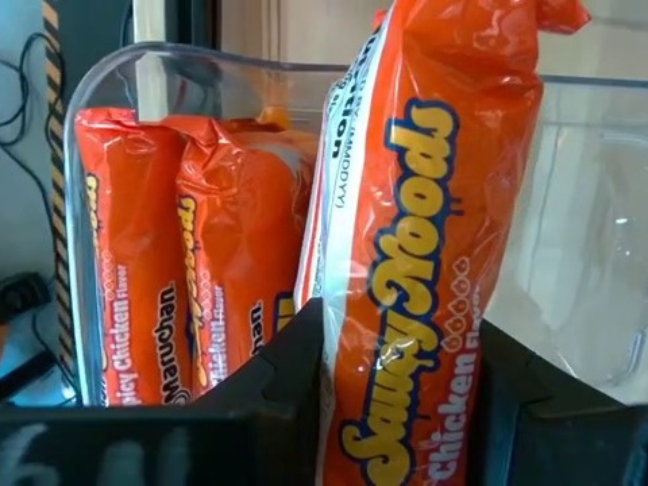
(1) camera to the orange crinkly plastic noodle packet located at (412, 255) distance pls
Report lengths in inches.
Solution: 2.6 inches
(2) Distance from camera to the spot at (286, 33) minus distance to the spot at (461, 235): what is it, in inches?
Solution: 6.0 inches
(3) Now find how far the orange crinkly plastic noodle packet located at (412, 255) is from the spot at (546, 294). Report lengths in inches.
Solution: 7.6 inches
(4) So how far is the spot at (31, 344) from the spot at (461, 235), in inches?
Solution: 57.4 inches
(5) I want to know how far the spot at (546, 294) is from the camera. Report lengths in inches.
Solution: 8.9 inches
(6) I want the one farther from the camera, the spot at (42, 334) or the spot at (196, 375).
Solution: The spot at (42, 334)
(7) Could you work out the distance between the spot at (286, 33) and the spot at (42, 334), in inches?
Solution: 52.0 inches
